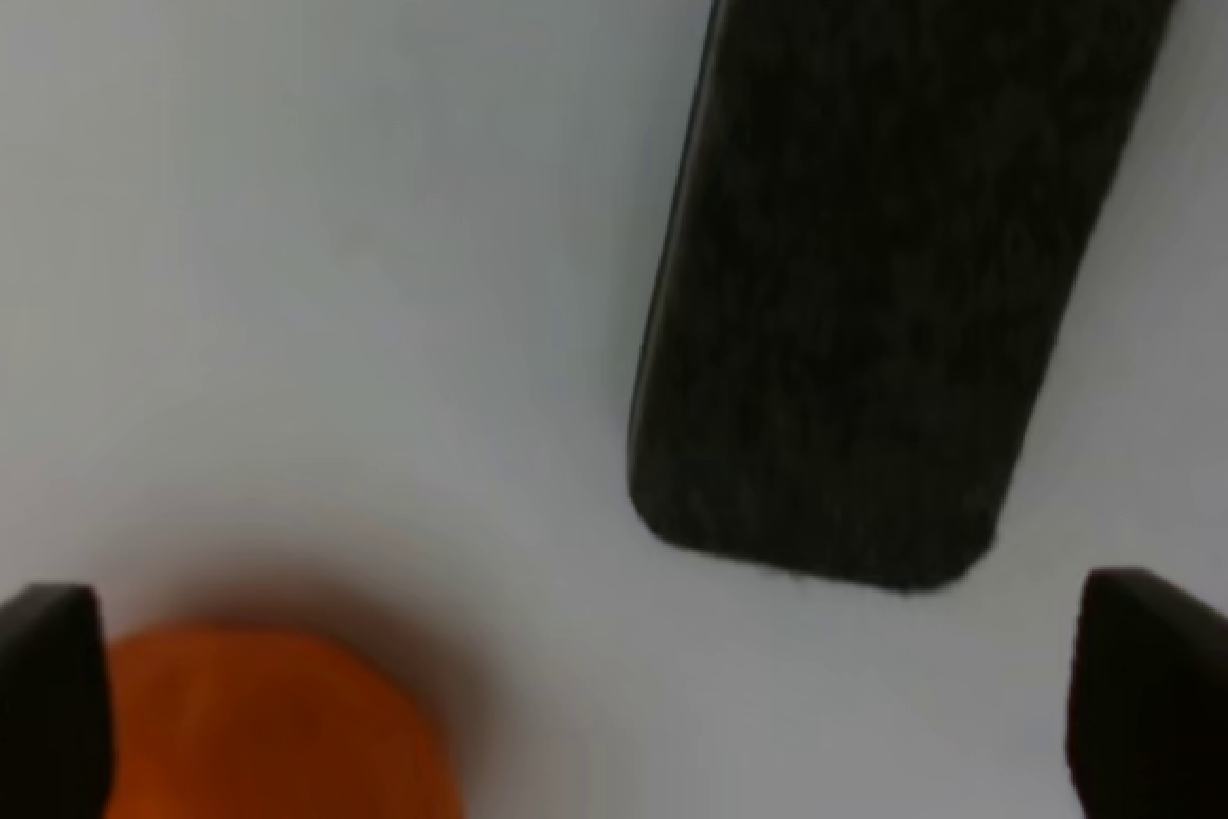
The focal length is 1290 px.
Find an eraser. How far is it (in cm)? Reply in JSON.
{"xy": [913, 183], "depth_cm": 16.7}
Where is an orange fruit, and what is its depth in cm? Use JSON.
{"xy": [265, 733], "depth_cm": 17.9}
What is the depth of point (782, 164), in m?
0.167
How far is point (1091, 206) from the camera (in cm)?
16.7
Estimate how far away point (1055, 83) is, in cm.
16.2
